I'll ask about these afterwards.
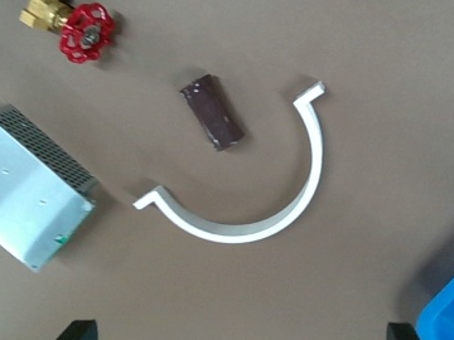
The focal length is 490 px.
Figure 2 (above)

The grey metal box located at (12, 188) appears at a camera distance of 433 mm.
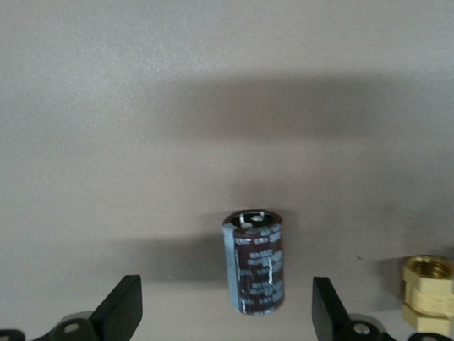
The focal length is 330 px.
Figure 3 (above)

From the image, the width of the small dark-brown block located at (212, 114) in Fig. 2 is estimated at 26 mm.
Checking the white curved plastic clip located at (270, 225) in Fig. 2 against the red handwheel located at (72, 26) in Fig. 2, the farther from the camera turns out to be the white curved plastic clip.
